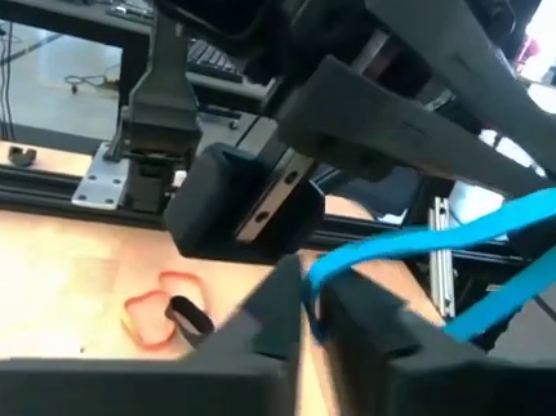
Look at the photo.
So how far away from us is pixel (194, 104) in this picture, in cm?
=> 45.4 cm
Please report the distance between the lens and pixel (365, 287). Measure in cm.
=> 8.3 cm
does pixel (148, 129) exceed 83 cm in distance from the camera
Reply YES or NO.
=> NO
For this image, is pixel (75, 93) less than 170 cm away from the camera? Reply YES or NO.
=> NO
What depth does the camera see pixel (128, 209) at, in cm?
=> 49.4 cm
